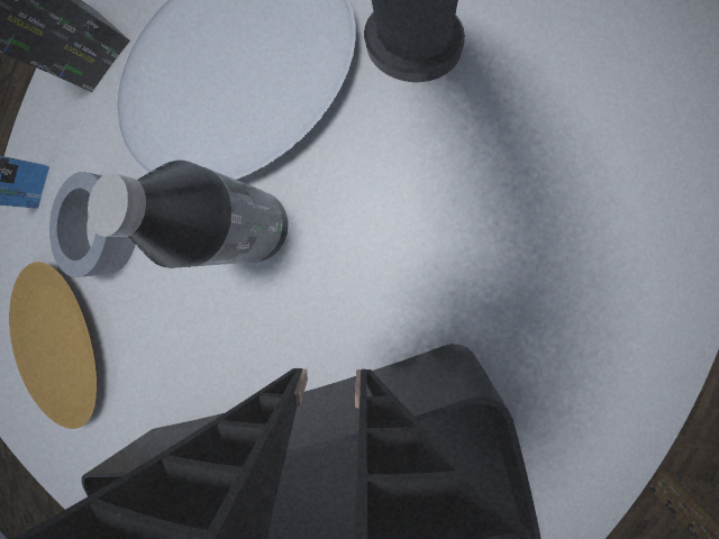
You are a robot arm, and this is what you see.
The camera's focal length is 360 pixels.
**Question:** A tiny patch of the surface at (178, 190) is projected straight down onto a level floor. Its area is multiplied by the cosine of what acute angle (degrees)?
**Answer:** 61°.

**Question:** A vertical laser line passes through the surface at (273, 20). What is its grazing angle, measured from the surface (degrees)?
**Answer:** 90°.

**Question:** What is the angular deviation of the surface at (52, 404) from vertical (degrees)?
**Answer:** 64°.

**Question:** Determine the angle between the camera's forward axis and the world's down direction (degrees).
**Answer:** 8°.

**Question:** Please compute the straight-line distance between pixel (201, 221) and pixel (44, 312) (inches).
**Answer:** 15.7 inches.

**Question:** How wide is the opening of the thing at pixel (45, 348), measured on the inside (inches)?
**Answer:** 8.9 inches.

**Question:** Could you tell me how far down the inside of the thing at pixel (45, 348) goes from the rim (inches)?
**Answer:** 0.6 inches.

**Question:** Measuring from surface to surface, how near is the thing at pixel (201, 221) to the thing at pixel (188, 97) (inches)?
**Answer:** 0.3 inches.

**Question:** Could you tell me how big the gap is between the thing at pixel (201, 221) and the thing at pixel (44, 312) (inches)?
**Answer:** 8.2 inches.

